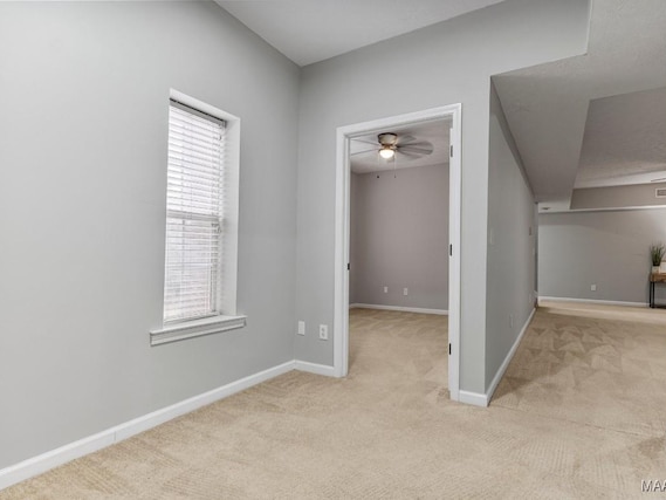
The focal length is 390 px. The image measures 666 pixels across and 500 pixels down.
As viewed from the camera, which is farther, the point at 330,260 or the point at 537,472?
the point at 330,260

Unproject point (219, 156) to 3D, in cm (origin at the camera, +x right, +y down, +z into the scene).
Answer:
(-80, -66, 274)

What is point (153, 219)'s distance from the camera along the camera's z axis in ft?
7.30

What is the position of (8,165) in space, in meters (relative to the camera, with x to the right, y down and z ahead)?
(-1.36, -0.35, 1.65)

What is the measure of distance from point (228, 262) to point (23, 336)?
1.24 m

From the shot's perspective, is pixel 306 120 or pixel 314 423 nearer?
pixel 314 423

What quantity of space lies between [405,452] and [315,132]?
2.46 metres

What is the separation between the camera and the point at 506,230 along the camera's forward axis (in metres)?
3.53

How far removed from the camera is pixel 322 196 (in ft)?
10.5

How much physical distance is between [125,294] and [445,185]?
5.69 m

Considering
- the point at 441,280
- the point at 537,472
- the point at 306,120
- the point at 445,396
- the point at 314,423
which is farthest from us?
the point at 441,280

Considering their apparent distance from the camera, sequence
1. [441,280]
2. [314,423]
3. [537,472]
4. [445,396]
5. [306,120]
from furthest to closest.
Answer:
[441,280] → [306,120] → [445,396] → [314,423] → [537,472]

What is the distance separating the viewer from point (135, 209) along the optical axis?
6.97 feet

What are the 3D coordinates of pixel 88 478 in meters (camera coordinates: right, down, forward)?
(-1.06, 0.99, 1.70)

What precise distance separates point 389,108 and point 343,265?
4.12 ft

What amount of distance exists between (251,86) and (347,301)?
181 cm

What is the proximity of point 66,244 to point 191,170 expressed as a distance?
932 mm

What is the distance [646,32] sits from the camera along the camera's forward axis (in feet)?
6.58

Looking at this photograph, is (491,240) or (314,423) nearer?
(314,423)

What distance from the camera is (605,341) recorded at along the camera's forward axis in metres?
4.57

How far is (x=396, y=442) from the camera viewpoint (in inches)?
79.7

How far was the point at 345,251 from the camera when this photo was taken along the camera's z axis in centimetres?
313

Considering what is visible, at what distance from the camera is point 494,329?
114 inches
